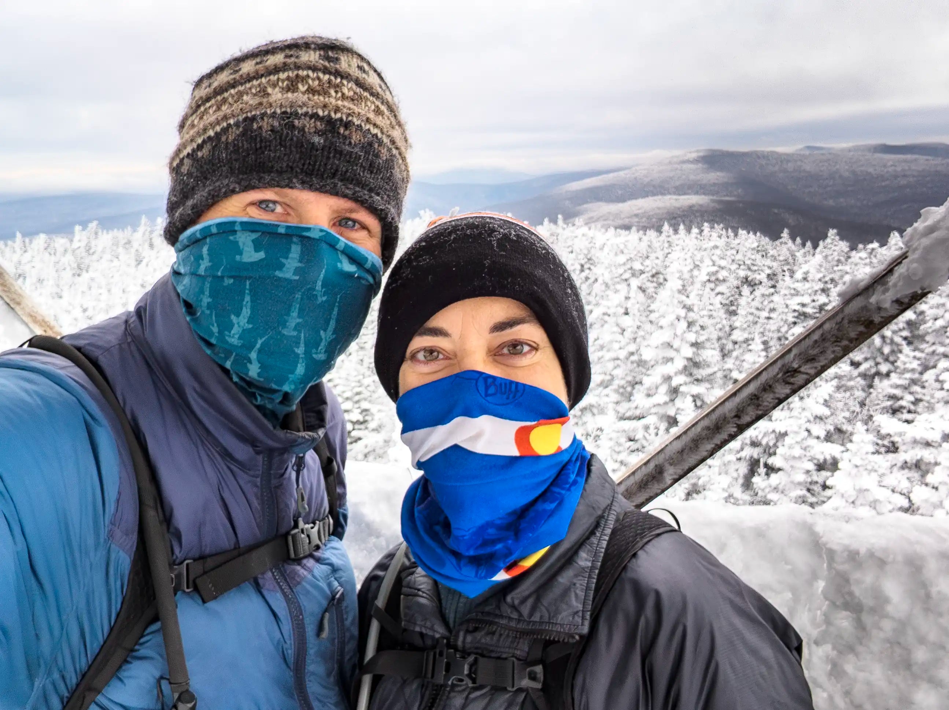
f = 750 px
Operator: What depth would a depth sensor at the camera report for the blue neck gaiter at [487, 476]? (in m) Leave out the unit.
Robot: 0.681
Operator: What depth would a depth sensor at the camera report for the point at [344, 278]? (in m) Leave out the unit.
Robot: 0.720
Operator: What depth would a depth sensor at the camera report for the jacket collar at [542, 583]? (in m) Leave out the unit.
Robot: 0.647
